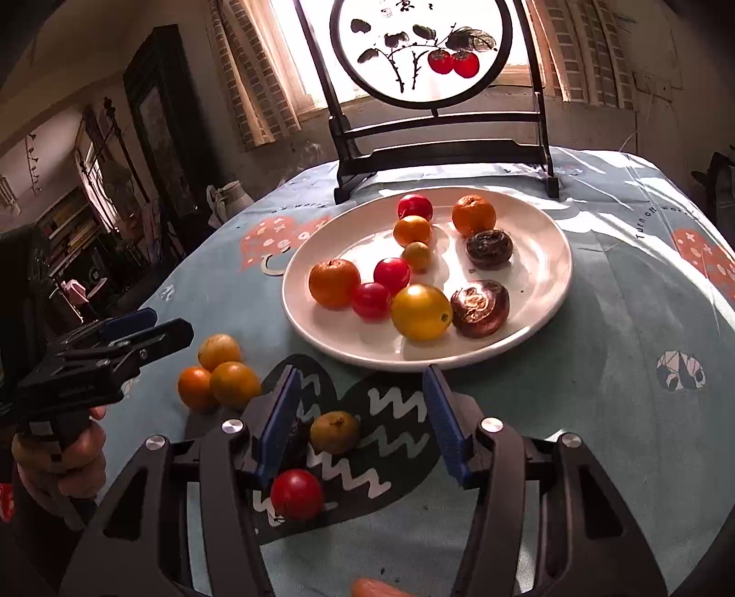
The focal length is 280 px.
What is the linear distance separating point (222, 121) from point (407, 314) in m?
1.60

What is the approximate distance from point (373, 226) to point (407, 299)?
175 mm

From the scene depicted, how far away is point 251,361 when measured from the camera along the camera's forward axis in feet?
0.76

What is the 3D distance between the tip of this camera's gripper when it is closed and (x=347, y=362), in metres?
0.04

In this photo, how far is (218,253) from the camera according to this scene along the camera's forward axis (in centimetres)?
41.0

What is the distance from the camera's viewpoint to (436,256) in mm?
261

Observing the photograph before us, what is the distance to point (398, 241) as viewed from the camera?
265 mm

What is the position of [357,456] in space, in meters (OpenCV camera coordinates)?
(-0.004, 0.094, 0.150)

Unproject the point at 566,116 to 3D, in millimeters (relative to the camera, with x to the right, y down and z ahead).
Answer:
(704, -635, 633)

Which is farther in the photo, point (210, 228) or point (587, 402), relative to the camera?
point (210, 228)

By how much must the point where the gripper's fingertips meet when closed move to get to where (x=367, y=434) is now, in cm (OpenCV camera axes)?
(0.1, 4.6, 3.0)

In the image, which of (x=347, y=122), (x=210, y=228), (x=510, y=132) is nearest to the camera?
(x=347, y=122)

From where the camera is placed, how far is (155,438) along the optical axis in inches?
2.43

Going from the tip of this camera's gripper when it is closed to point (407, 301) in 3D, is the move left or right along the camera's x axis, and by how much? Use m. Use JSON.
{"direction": "right", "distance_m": 0.026}

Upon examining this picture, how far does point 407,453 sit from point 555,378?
0.332 feet

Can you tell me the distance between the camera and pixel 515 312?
18.2 centimetres

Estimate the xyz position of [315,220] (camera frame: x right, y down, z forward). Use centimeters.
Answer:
(-7.3, -11.9, 41.1)

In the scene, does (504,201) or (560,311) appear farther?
(504,201)

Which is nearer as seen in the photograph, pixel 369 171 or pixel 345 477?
pixel 345 477

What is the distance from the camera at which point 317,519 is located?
0.12 metres

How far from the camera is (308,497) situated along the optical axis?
0.12 m

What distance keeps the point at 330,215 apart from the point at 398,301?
0.27 m

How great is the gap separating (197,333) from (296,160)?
1134mm

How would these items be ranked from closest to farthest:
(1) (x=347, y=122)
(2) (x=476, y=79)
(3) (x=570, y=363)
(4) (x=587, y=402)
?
(4) (x=587, y=402) < (3) (x=570, y=363) < (2) (x=476, y=79) < (1) (x=347, y=122)

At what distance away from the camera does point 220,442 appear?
2.58 inches

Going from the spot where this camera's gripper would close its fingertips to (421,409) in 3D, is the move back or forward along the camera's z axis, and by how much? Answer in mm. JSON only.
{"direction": "forward", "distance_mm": 27}

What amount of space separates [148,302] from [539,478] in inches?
20.98
